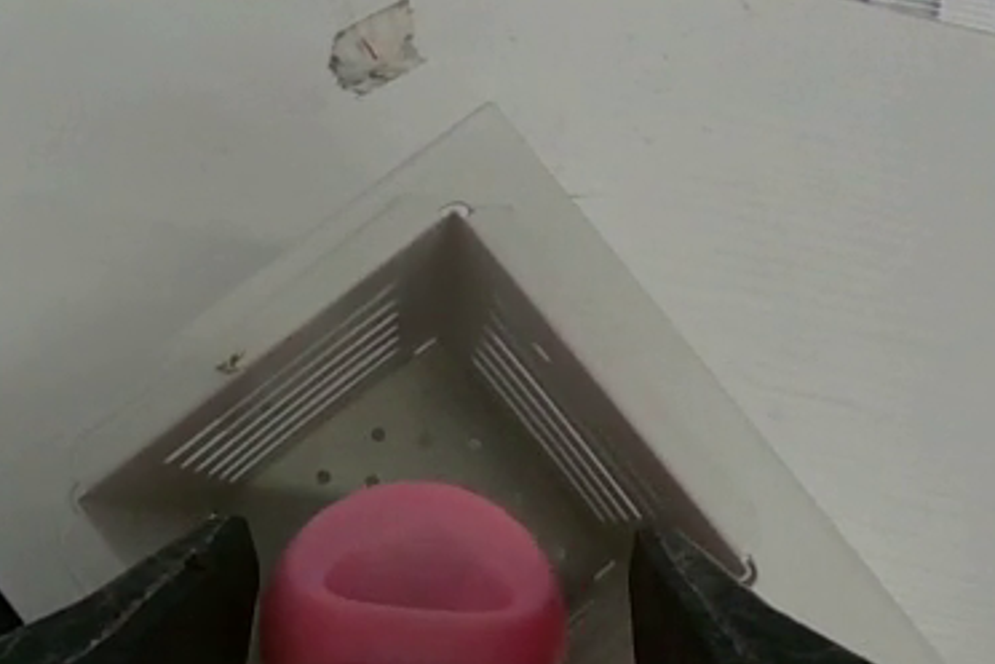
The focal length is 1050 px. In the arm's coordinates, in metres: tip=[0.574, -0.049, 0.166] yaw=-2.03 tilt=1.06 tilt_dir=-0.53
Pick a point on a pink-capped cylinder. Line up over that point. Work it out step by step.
Pink-capped cylinder: at (415, 609)
Spot straight below the gripper: (437, 548)
Error right in the image ≈ -0.005 m
Error up in the image ≈ -0.009 m
Image right, in the arm's axes = (cos(yaw), sin(yaw)) = (cos(-2.03), sin(-2.03)) = (-0.443, -0.896)
Image up, in the arm's axes = (-sin(yaw), cos(yaw)) = (0.896, -0.443)
Move = error right × image right + error up × image up = -0.005 × (-0.443, -0.896) + (-0.009) × (0.896, -0.443) = (-0.006, 0.008) m
Goal = tip + move = (0.574, -0.049) + (-0.006, 0.008) = (0.568, -0.041) m
Length of the move = √((-0.006)² + 0.008²) = 0.010 m
Lined up to begin with (within 0.02 m)? 0.010 < 0.02, so yes
